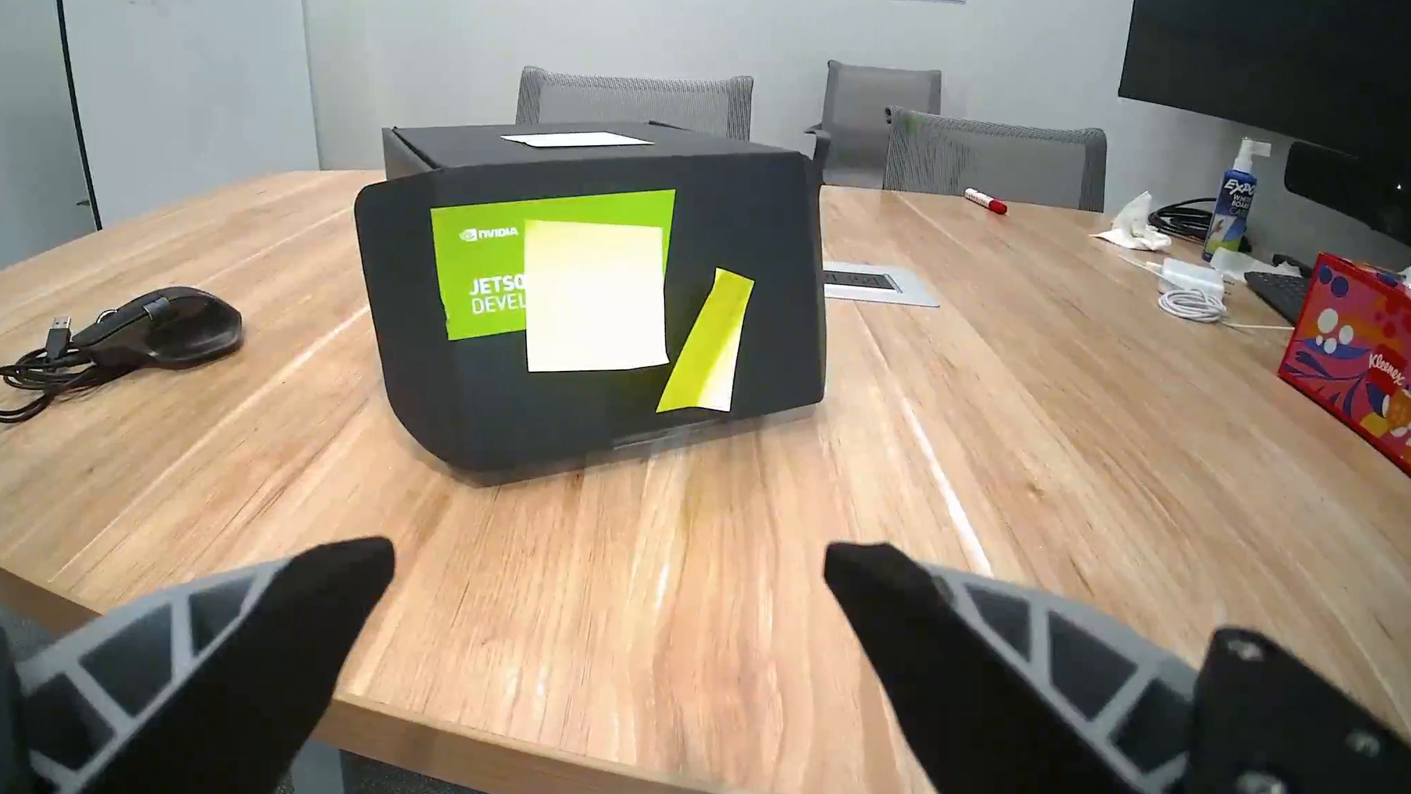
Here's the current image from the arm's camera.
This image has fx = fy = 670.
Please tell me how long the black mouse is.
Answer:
0.111 m
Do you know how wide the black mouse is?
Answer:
0.055 m
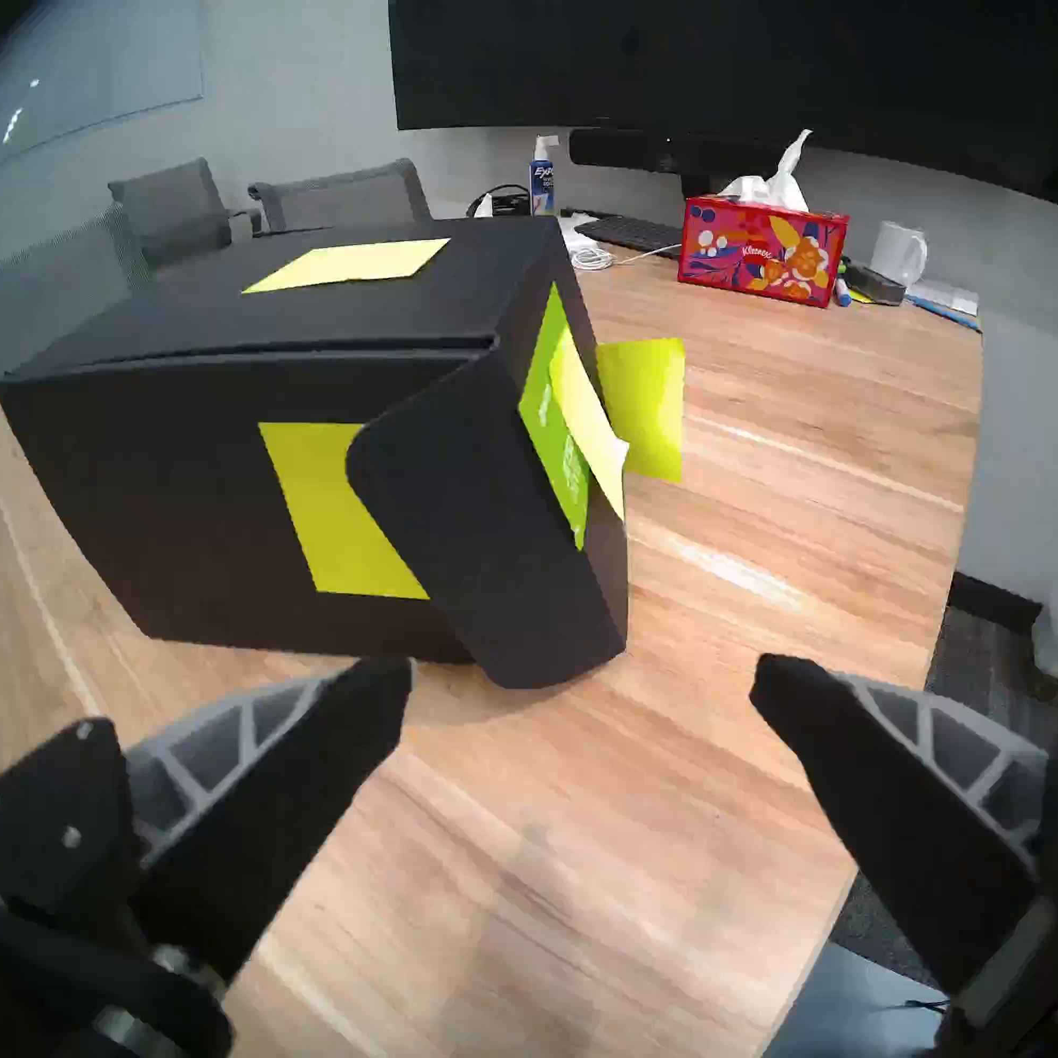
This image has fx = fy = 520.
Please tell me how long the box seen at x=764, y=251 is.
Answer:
0.224 m
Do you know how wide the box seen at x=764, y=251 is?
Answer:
0.117 m
